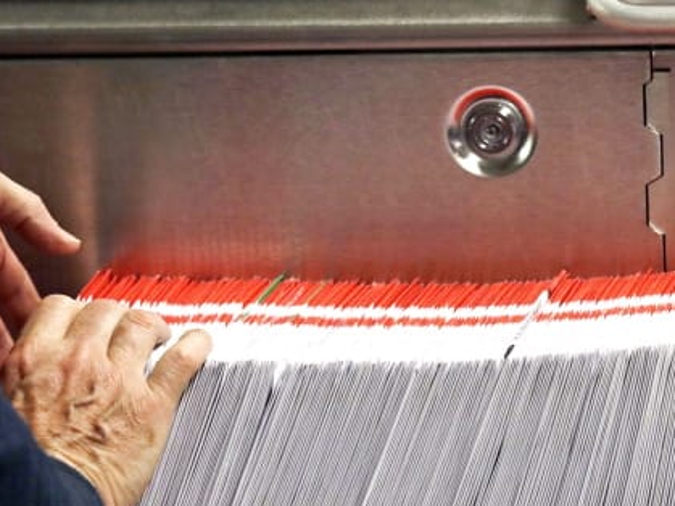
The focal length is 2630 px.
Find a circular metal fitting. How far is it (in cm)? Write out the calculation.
Location: (492, 132)
Opposite edges: (458, 100), (524, 163)
Span in pixels = sqrt((524 - 458)**2 + (163 - 100)**2) = 91 px
True span ~ 4.8 cm
Depth = focal length * true span / span in pixels = 2630 * 4.8 / 91 = 138.7 cm
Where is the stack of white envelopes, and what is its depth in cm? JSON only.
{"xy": [476, 456], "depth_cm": 125.6}
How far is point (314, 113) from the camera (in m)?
1.402
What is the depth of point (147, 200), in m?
1.423
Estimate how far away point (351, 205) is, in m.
1.418
